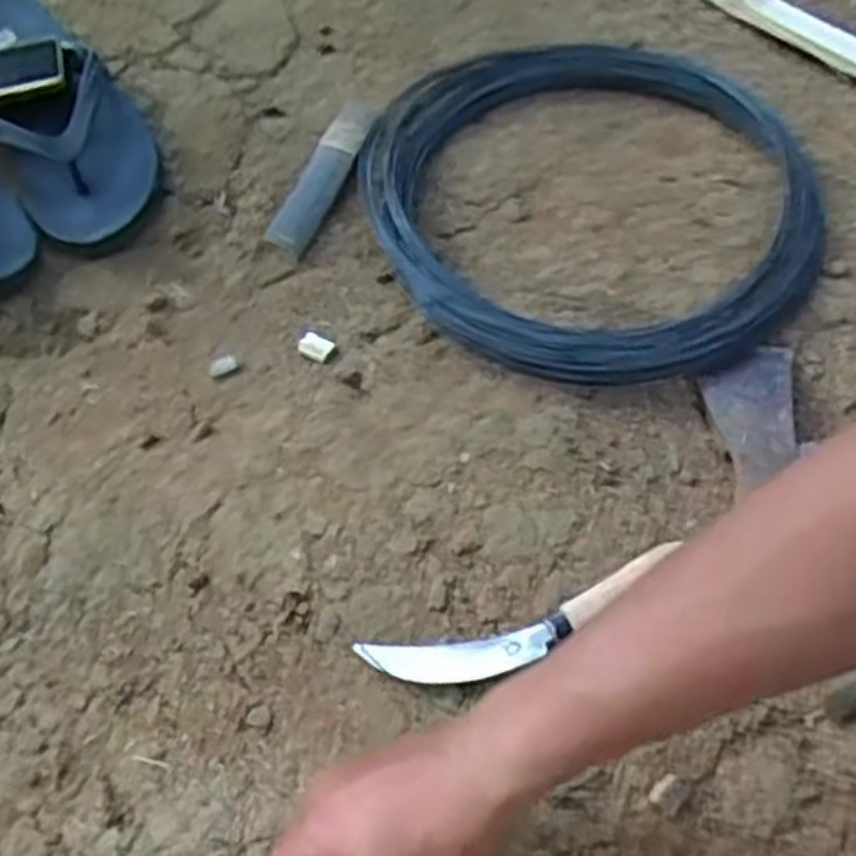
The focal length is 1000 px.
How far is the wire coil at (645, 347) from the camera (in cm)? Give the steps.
Endpoints: (368, 212), (826, 212)
Actual span ≈ 33.6 cm
Span in the image = 826 - 368 = 458 px
Distance = focal length * actual span / span in the image = 1000 * 33.6 / 458 = 73.4 cm
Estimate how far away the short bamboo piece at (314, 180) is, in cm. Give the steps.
Endpoints: (366, 105), (280, 248)
Actual span ≈ 12.9 cm
Span in the image = sqrt((366 - 280)^2 + (248 - 105)^2) = 167 px
Distance = focal length * actual span / span in the image = 1000 * 12.9 / 167 = 77.2 cm
